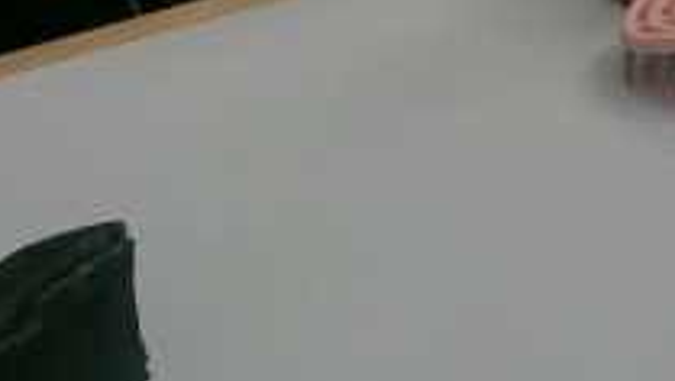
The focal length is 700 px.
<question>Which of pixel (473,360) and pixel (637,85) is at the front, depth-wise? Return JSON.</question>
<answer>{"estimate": "pixel (473,360)"}</answer>
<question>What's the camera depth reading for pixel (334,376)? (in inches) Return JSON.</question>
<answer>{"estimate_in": 7.5}</answer>
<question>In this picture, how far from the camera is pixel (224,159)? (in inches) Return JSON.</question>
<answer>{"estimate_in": 11.4}</answer>
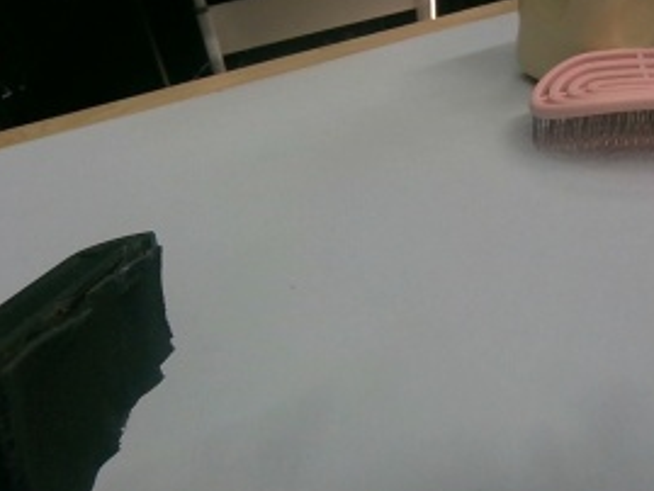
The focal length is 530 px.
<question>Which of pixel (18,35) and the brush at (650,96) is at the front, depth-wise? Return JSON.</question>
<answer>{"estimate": "brush at (650,96)"}</answer>
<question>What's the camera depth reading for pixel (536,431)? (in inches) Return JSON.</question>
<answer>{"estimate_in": 6.2}</answer>
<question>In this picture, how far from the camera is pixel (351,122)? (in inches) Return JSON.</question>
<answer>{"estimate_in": 13.4}</answer>
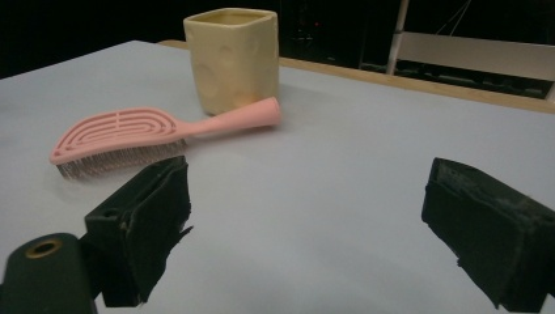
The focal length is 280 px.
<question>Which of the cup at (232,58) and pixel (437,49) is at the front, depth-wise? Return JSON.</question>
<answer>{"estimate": "cup at (232,58)"}</answer>
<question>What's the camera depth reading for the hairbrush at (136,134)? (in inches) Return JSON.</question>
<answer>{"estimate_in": 10.6}</answer>
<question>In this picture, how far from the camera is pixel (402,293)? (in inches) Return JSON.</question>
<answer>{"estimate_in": 6.9}</answer>
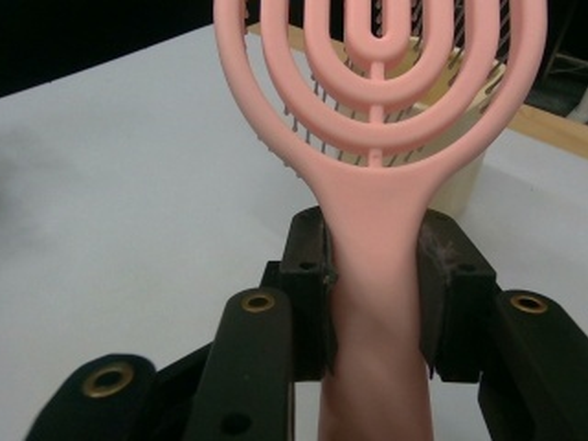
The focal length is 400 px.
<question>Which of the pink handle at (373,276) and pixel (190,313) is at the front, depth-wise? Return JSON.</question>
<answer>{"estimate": "pink handle at (373,276)"}</answer>
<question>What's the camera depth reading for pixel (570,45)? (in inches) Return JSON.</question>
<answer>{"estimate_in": 57.5}</answer>
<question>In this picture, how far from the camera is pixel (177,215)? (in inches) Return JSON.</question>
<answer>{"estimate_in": 12.4}</answer>
